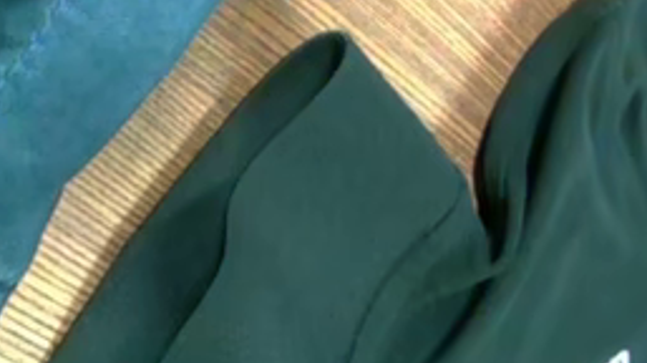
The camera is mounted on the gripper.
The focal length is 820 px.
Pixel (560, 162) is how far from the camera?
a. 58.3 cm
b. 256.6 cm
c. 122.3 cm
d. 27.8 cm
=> d.
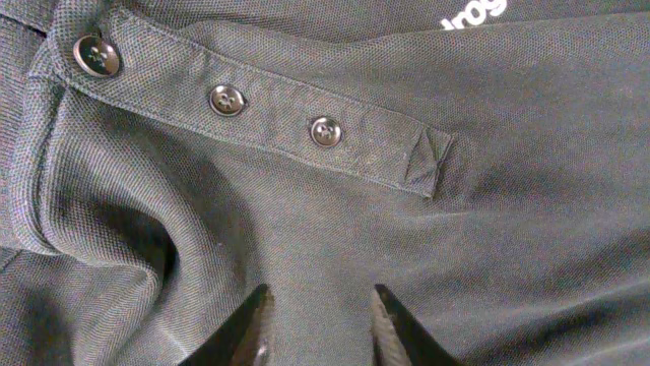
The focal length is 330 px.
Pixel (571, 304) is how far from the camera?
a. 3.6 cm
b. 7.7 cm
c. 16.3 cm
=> c.
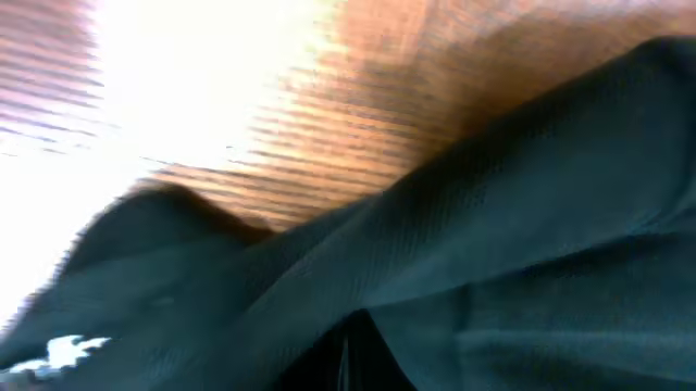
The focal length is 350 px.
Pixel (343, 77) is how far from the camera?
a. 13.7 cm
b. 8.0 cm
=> b.
